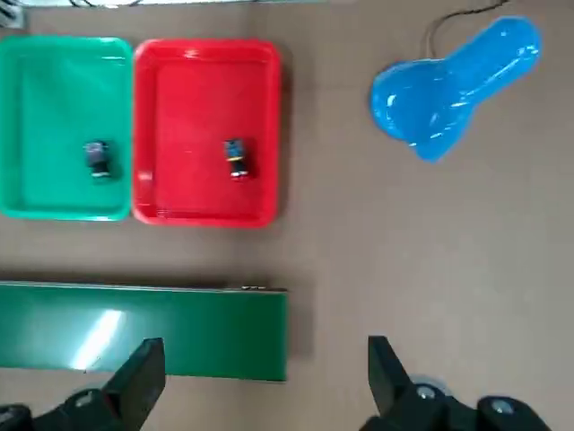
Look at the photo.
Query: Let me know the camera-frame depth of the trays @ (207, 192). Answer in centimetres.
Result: 65.3
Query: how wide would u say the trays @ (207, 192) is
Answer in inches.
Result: 10.4
